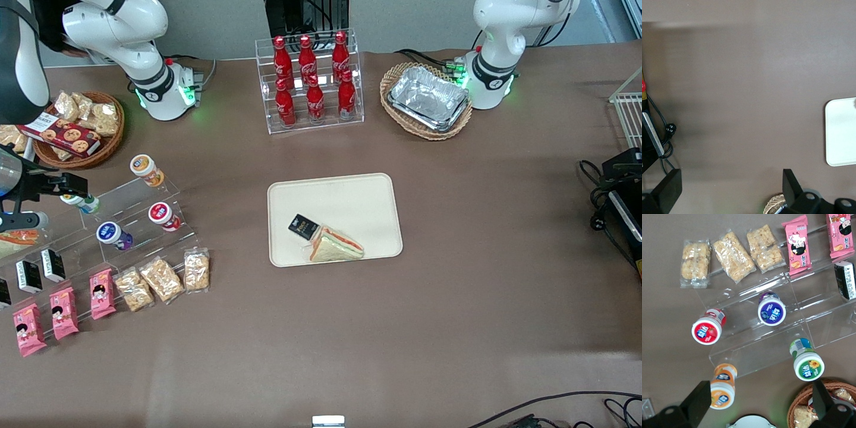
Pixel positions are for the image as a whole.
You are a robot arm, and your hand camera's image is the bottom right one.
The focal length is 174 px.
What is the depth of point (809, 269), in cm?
43.4
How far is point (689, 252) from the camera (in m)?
0.418
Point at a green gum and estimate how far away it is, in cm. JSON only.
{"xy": [808, 364], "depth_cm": 31.5}
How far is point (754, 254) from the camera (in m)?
0.424
